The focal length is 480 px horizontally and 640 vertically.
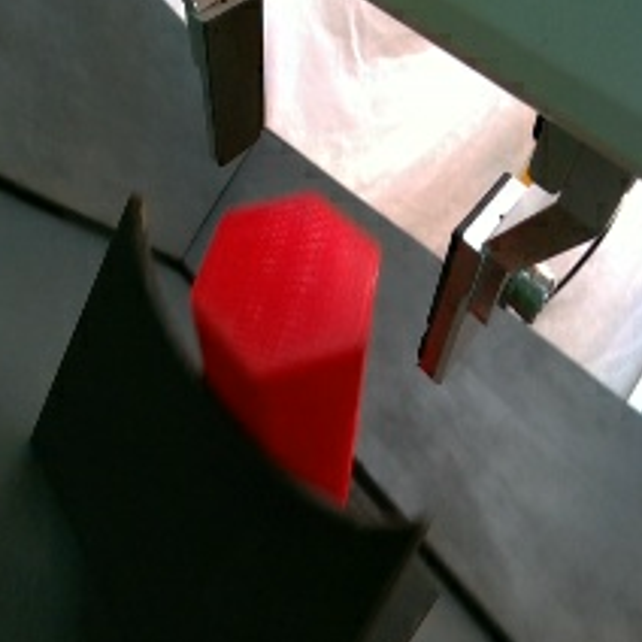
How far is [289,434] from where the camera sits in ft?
0.401

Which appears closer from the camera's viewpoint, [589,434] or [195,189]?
[589,434]

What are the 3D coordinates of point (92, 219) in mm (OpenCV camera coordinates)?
(-182, -61, 368)

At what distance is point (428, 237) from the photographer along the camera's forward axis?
1.892 feet

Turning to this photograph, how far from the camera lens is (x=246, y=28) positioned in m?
0.140

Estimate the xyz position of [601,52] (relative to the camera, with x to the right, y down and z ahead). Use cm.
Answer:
(3.7, -2.7, 6.5)

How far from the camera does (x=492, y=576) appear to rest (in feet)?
0.990

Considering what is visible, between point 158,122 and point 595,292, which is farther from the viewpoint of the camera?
point 595,292

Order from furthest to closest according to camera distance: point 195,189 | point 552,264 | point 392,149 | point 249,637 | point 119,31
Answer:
point 392,149 > point 552,264 > point 195,189 > point 119,31 > point 249,637

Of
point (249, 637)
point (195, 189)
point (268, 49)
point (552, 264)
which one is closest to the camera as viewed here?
point (249, 637)

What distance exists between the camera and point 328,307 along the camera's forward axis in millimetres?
117

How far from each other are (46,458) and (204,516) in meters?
0.071

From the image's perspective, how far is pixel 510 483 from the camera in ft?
1.114

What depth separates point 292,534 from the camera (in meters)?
0.109

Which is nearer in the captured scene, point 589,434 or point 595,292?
point 589,434

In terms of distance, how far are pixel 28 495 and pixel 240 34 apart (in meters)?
0.124

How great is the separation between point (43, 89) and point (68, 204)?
65 mm

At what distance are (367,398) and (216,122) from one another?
25.4cm

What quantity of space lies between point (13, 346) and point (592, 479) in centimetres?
36.6

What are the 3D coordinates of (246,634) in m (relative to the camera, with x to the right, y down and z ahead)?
(-0.018, 0.056, 0.111)

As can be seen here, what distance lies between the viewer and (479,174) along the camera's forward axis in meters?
0.565

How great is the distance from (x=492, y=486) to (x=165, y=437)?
271 millimetres

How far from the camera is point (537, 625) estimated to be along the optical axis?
28.8cm
